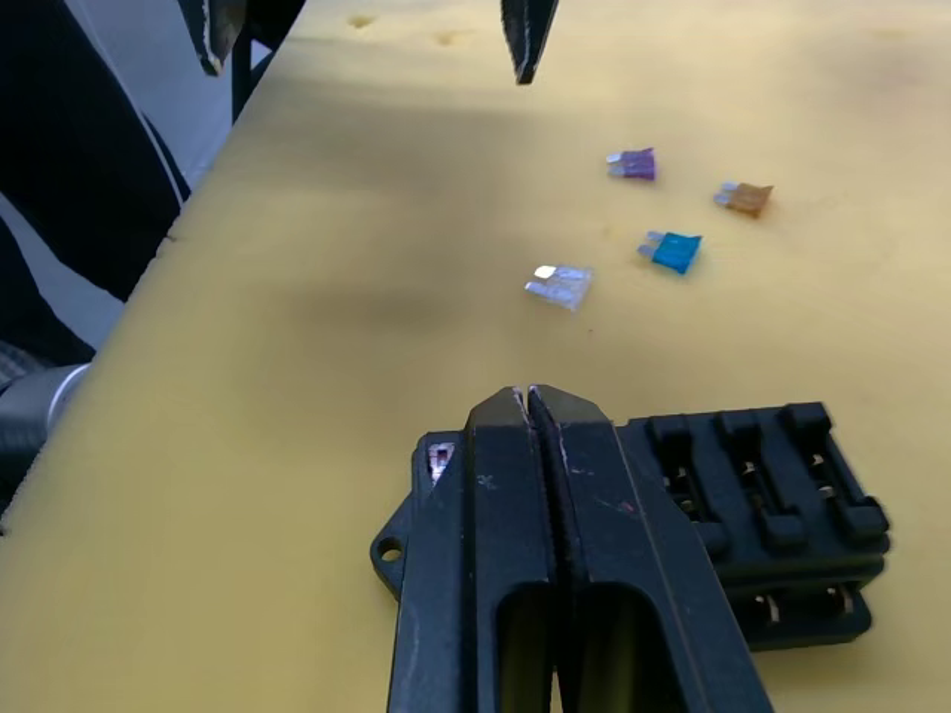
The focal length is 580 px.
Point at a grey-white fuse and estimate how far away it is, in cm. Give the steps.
Location: (560, 287)
Endpoints: (535, 272), (586, 293)
Size in pixels = √((586 - 535)² + (293 - 272)²) = 55 px
Physical size ≈ 1.9 cm
Depth = focal length × physical size / size in pixels = 580 × 1.9 / 55 = 20.0 cm
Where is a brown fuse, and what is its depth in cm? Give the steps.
Location: (742, 195)
Endpoints: (714, 196), (767, 202)
Size in pixels = √((767 - 714)² + (202 - 196)²) = 53 px
Physical size ≈ 1.9 cm
Depth = focal length × physical size / size in pixels = 580 × 1.9 / 53 = 20.8 cm
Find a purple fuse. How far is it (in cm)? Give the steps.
Location: (636, 165)
Endpoints: (607, 164), (656, 164)
Size in pixels = 656 - 607 = 49 px
Physical size ≈ 2.0 cm
Depth = focal length × physical size / size in pixels = 580 × 2.0 / 49 = 23.7 cm
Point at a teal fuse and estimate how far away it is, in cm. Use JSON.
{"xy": [675, 250], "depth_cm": 20.1}
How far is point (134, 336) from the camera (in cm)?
18.0
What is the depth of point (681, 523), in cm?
6.6
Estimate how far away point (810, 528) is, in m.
0.11
